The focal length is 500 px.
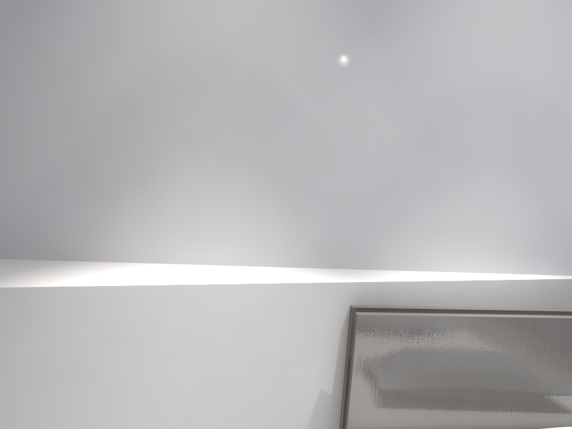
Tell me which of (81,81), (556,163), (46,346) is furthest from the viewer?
(556,163)

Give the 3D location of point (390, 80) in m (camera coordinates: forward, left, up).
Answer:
(1.62, -0.34, 0.44)

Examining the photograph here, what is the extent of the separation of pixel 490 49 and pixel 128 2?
1.17 m

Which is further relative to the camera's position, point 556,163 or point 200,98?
point 556,163

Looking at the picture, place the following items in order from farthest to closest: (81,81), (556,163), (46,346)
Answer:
(556,163) > (81,81) > (46,346)

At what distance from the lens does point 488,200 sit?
176 cm

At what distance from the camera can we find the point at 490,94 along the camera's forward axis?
1.68 m

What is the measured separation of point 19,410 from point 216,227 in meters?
0.78

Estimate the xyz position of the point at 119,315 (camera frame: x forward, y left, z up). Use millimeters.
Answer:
(1435, 481, -294)

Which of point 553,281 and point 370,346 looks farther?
point 553,281

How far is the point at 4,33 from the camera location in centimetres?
144

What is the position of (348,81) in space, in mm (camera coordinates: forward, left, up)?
(1606, -204, 430)

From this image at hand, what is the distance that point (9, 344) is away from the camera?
1375mm

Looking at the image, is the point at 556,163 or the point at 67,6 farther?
the point at 556,163

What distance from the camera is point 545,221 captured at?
1.80m

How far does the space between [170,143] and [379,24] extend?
2.51 ft

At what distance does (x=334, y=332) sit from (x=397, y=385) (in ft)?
0.85

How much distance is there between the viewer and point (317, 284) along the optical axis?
1.57 metres

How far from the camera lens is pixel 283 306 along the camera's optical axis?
5.11ft

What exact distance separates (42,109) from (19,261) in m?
0.48

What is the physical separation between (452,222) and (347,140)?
0.49 metres

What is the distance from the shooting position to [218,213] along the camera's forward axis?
163cm

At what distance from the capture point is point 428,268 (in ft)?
5.84
